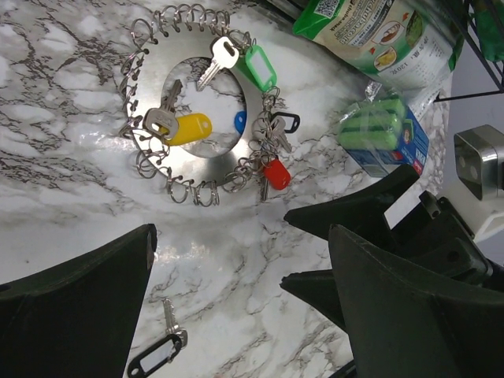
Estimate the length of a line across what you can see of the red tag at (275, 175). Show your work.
True span ≈ 2.3 cm
Edge pixels: (268, 180), (286, 169)
Span in pixels = √((286 - 268)² + (180 - 169)²) = 21 px
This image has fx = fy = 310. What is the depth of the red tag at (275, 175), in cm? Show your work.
Distance from the camera = focal length × true span / span in pixels = 310 × 2.3 / 21 = 34.0 cm
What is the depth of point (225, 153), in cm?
29.3
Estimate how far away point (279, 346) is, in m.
0.377
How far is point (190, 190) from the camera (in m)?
0.274
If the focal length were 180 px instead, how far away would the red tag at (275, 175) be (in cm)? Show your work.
Distance from the camera = focal length × true span / span in pixels = 180 × 2.3 / 21 = 19.7 cm
